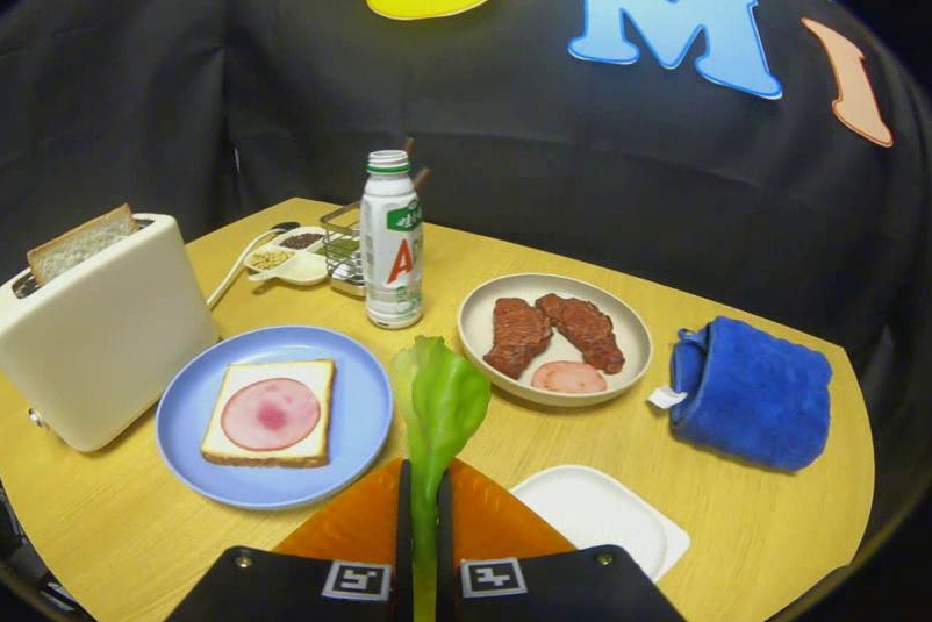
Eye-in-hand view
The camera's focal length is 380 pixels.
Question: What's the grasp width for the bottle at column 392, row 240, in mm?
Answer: 61

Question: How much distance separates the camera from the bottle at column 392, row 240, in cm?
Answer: 35.2

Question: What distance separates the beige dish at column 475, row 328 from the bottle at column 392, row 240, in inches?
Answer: 5.5

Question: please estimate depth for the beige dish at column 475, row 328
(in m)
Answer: 0.397

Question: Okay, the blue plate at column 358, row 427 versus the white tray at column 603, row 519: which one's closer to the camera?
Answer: white tray

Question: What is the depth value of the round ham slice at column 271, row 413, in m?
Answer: 0.267

